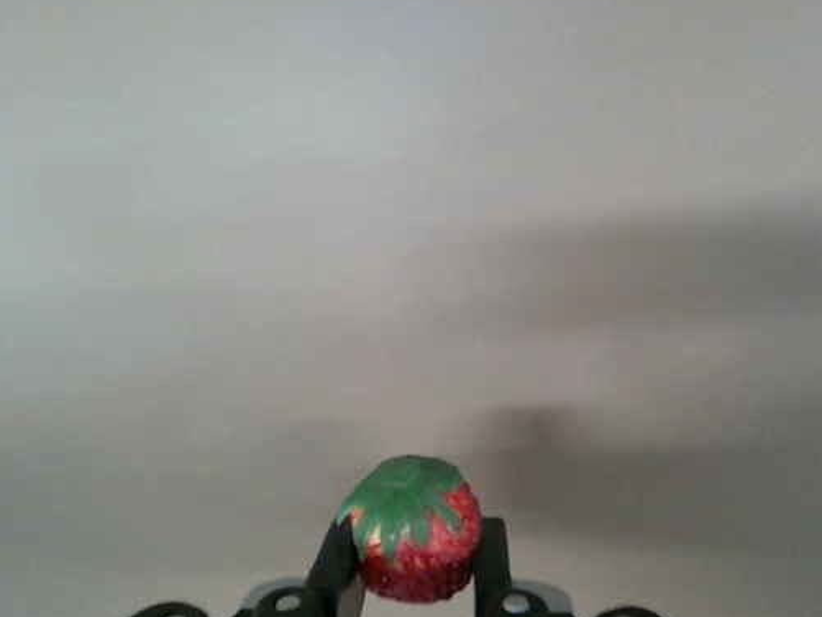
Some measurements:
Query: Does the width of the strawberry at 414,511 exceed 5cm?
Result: no
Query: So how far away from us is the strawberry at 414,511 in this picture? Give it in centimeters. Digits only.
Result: 13.6
